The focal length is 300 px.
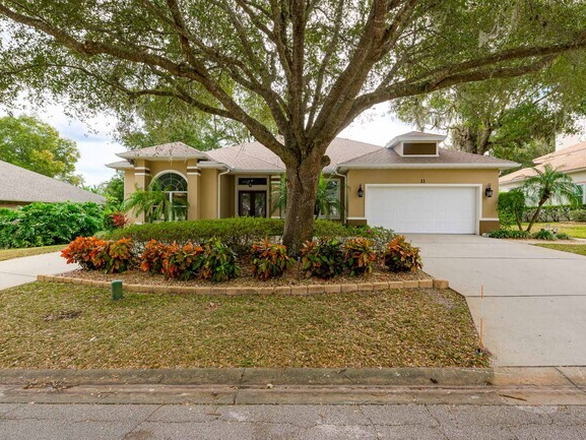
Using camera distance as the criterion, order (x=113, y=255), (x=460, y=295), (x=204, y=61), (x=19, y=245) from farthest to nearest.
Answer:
1. (x=19, y=245)
2. (x=204, y=61)
3. (x=113, y=255)
4. (x=460, y=295)

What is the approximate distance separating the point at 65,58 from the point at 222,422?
7802mm

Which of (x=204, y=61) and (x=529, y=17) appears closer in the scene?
(x=529, y=17)

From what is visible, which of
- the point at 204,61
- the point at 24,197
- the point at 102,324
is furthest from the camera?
the point at 24,197

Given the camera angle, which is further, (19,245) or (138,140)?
(19,245)

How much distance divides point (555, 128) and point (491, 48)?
12.3 ft

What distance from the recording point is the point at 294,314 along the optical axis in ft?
13.2

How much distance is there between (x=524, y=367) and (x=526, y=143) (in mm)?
20936

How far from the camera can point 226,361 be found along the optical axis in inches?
120

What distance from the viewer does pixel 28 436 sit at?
2.13m

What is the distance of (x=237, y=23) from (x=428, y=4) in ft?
12.4

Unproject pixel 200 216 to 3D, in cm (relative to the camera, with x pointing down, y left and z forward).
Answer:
(-13, 397, 1293)

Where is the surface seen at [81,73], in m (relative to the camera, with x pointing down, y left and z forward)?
(-3.22, 4.66, 6.60)

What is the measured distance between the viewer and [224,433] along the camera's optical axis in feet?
7.09

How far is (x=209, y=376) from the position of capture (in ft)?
9.39

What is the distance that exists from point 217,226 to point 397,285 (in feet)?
11.7

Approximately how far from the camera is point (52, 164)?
89.6ft

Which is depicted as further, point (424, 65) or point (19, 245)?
point (19, 245)

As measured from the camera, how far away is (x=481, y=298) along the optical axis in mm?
4278

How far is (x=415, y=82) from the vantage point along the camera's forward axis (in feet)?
20.9

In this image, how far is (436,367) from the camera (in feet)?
9.79

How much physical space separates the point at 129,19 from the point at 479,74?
6.73m

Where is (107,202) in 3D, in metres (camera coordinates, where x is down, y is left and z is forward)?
(-0.92, 10.03, 16.17)
